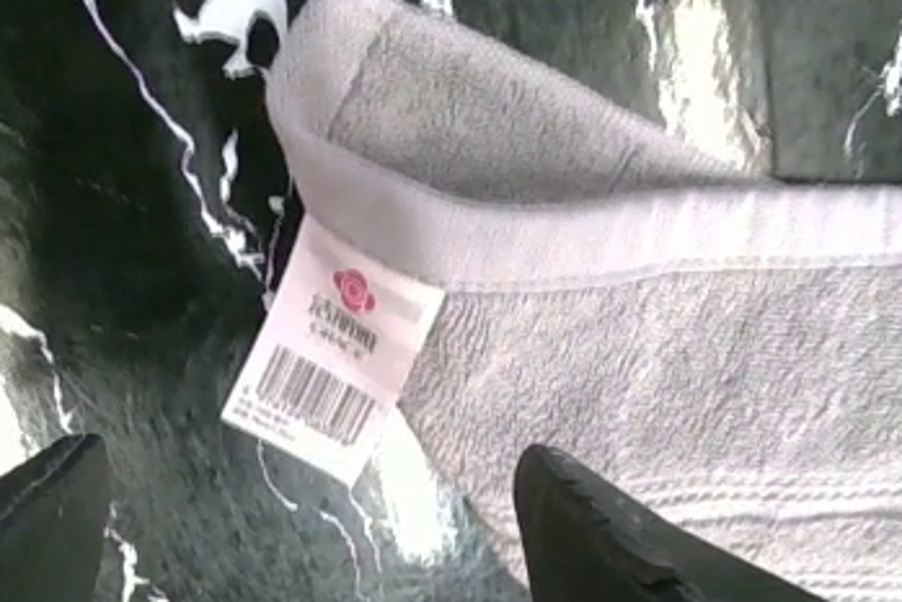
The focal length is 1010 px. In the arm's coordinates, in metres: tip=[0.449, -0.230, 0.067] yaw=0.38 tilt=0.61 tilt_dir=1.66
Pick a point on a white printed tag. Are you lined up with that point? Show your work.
White printed tag: at (339, 339)
Spot straight below the gripper: (262, 361)
Gap right in the picture ≈ 0.016 m
Gap up in the picture ≈ 0.004 m
Picture right, in the arm's axes = (cos(yaw), sin(yaw)) = (cos(0.38), sin(0.38)) = (0.929, 0.371)
Picture up, in the arm's axes = (-sin(yaw), cos(yaw)) = (-0.371, 0.929)
Move = gap right × picture right + gap up × picture up = 0.016 × (0.929, 0.371) + 0.004 × (-0.371, 0.929) = (0.013, 0.010) m
Goal = tip + move = (0.449, -0.230) + (0.013, 0.010) = (0.462, -0.220) m
Distance to move = √(0.013² + 0.010²) = 0.016 m
Lined up (within 0.02 m)? 0.016 < 0.02, so yes
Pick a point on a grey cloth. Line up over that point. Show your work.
Grey cloth: at (880, 388)
Spot straight below the gripper: (262, 361)
Gap right in the picture ≈ 0.138 m
Gap up in the picture ≈ -0.012 m
Picture right, in the arm's axes = (cos(yaw), sin(yaw)) = (cos(0.38), sin(0.38)) = (0.929, 0.371)
Picture up, in the arm's axes = (-sin(yaw), cos(yaw)) = (-0.371, 0.929)
Move = gap right × picture right + gap up × picture up = 0.138 × (0.929, 0.371) + (-0.012) × (-0.371, 0.929) = (0.133, 0.040) m
Goal = tip + move = (0.449, -0.230) + (0.133, 0.040) = (0.582, -0.190) m
Distance to move = √(0.133² + 0.040²) = 0.139 m
Lined up before moving (within 0.02 m)? 0.139 ≥ 0.02, so no
